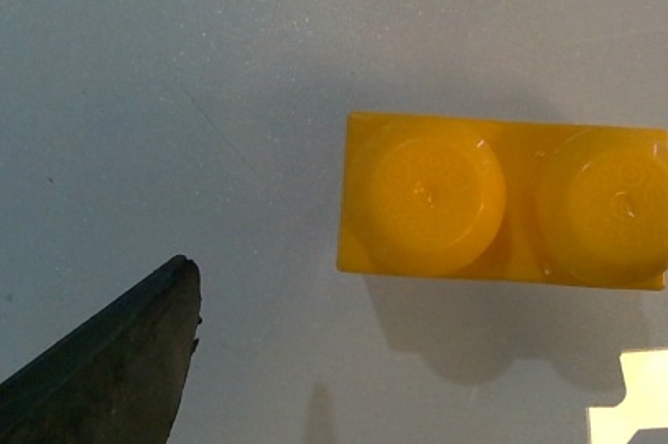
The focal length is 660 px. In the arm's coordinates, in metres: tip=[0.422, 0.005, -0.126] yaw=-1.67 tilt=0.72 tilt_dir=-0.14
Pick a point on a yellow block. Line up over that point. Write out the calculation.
Yellow block: at (514, 201)
Where the gripper would land: (461, 284)
Error right in the picture ≈ 0.011 m
Error up in the picture ≈ 0.015 m
Picture right, in the arm's axes = (cos(yaw), sin(yaw)) = (cos(-1.67), sin(-1.67)) = (-0.099, -0.995)
Picture up, in the arm's axes = (-sin(yaw), cos(yaw)) = (0.995, -0.099)
Move = error right × picture right + error up × picture up = 0.011 × (-0.099, -0.995) + 0.015 × (0.995, -0.099) = (0.014, -0.012) m
New position = tip + move = (0.422, 0.005) + (0.014, -0.012) = (0.436, -0.007) m
Length of the move = √(0.014² + (-0.012)²) = 0.018 m
Lined up before the move (within 0.02 m)? 0.018 < 0.02, so yes
